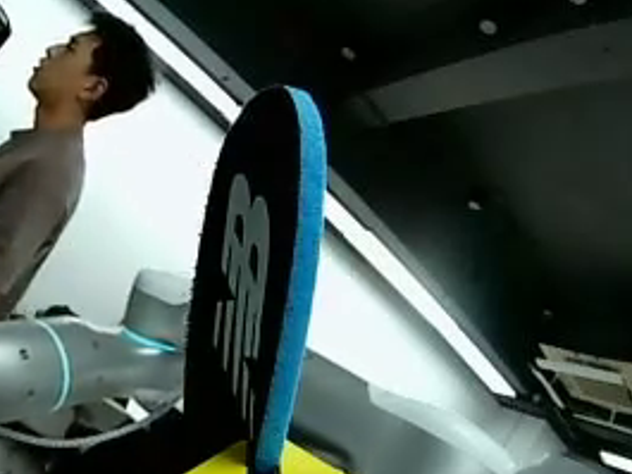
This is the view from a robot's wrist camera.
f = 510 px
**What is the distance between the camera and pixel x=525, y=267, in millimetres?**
3853 millimetres

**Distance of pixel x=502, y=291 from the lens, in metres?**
4.096 metres

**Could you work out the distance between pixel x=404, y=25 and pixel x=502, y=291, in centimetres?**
242.5 centimetres

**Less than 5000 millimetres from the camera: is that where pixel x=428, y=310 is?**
Yes

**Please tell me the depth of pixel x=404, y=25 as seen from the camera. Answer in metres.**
2.715 metres

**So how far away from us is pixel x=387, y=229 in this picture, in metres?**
3.558 metres

